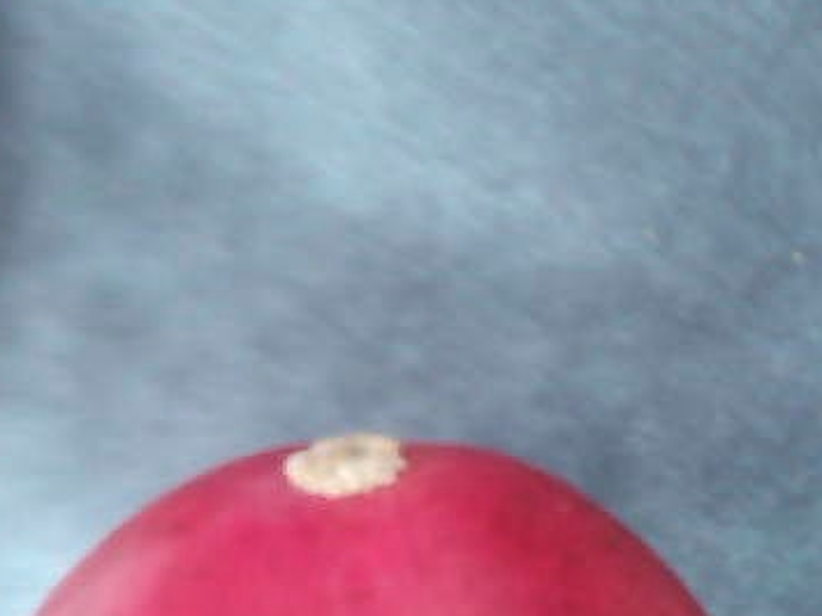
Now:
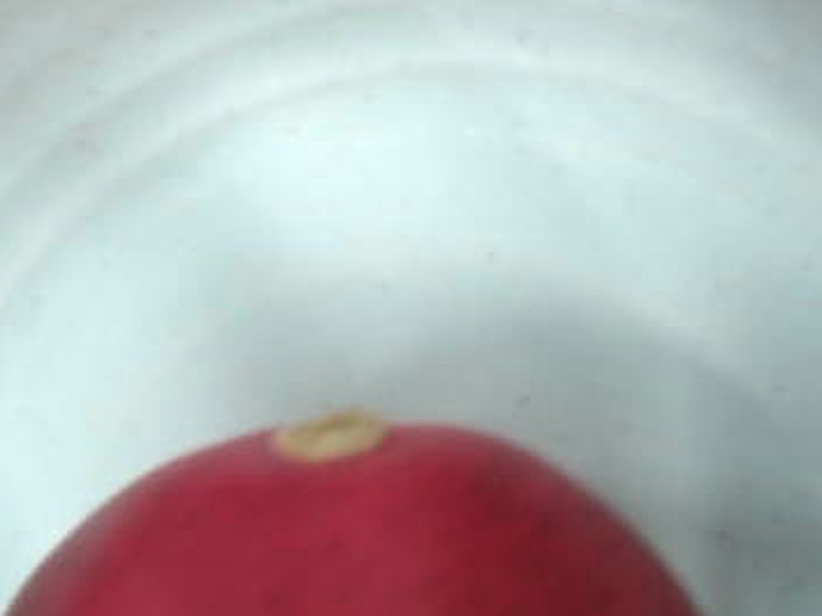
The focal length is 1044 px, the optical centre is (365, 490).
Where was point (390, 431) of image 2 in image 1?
moved
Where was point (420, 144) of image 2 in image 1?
out of view
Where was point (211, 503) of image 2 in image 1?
moved
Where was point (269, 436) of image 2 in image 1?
moved
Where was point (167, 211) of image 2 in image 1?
out of view
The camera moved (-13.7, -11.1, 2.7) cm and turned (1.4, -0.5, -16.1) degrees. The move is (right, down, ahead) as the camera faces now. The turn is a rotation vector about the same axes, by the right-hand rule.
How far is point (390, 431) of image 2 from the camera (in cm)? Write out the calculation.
Match in image 1: it moved, so can't triangulate
Depth: about 9.8 cm
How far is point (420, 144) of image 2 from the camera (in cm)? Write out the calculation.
Match in image 1: out of view, so can't triangulate
Depth: about 13.6 cm
